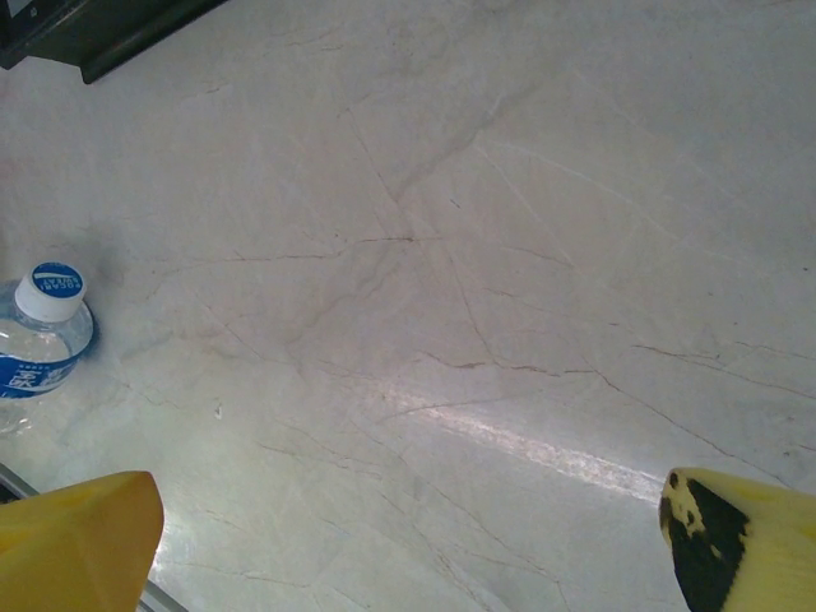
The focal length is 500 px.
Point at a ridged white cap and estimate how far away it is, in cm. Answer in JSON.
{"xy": [49, 293], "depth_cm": 27.3}
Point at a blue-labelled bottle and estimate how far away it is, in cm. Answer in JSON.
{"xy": [46, 321], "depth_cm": 28.5}
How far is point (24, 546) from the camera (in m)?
0.065
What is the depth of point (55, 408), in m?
0.387
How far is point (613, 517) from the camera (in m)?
0.174
